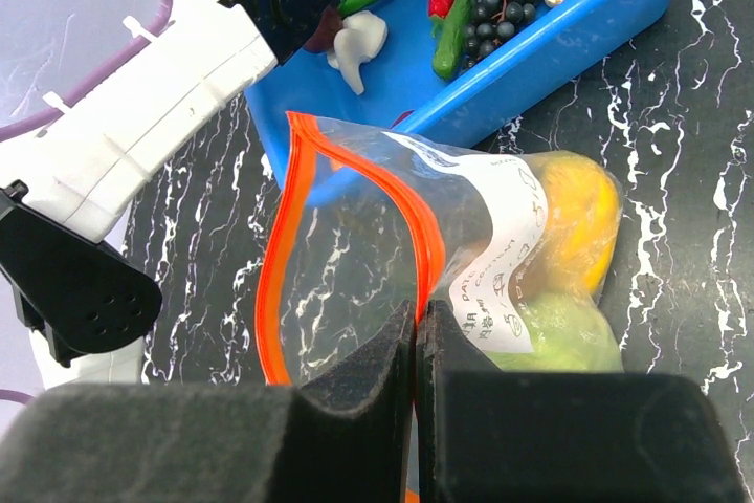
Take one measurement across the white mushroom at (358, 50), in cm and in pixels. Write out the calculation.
Actual size ≈ 4.4 cm
Endpoints: (334, 40), (373, 57)
Size in the image = √((373 − 334)² + (57 − 40)²) = 43 px
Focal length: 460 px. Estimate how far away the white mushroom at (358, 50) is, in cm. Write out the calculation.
Distance from the camera = focal length × actual size ÷ size in the image = 460 × 4.4 ÷ 43 = 47.1 cm
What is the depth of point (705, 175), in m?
0.37
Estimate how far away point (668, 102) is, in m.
0.39
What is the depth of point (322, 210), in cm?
19.8
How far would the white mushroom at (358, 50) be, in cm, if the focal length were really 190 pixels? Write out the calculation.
Distance from the camera = focal length × actual size ÷ size in the image = 190 × 4.4 ÷ 43 = 19.4 cm
